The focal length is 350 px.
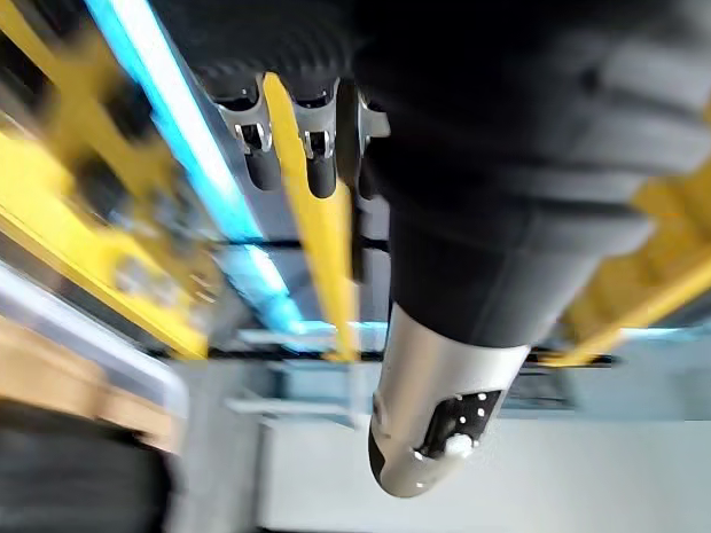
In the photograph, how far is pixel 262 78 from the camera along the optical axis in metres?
0.11

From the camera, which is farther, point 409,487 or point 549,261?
point 409,487

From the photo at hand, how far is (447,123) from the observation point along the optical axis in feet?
0.17

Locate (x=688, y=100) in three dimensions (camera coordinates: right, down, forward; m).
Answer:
(0.046, -0.023, 0.047)

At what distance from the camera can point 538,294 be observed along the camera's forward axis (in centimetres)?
6.4

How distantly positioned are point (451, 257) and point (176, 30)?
6.6 cm

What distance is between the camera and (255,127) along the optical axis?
14.3 cm

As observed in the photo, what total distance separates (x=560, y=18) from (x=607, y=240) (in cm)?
3.4

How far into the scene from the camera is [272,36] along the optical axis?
0.06 metres

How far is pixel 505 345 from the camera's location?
0.242 feet

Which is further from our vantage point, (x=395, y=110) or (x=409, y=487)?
(x=409, y=487)

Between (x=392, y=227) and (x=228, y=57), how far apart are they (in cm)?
4.7

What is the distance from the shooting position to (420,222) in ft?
0.20

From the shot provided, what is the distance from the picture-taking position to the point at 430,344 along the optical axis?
7.7 cm

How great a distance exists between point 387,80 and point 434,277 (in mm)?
35

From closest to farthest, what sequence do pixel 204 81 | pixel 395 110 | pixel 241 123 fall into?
pixel 395 110 → pixel 204 81 → pixel 241 123

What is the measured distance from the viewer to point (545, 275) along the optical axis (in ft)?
0.20

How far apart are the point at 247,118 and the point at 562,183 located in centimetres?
11.7

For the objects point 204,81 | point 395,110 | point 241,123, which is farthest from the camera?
point 241,123

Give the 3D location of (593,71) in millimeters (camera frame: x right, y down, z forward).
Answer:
(30, -24, 43)

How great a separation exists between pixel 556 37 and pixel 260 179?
0.519ft

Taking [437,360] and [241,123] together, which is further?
[241,123]

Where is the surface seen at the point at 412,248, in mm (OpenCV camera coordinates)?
(11, -3, 65)
